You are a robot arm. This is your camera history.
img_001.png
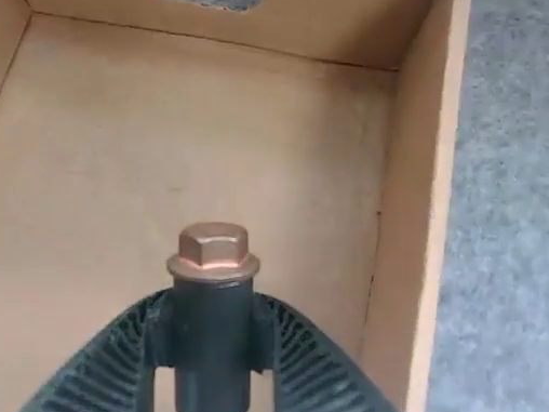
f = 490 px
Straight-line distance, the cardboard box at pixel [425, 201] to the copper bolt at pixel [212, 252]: 6.7 cm.
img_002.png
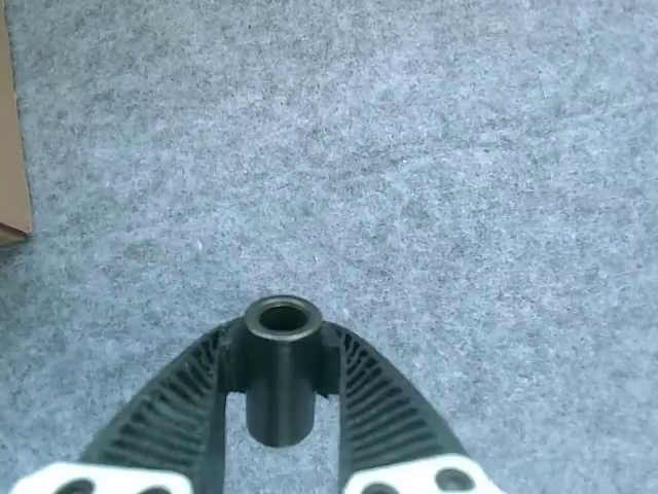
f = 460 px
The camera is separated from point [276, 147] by 19.4 cm.
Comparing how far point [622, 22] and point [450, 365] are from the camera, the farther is point [622, 22].
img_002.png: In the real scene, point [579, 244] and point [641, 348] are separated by 4.2 cm, point to point.
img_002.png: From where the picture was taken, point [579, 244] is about 17.6 cm away.
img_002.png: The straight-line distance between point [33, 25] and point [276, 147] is 13.3 cm.
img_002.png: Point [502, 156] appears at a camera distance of 18.7 cm.
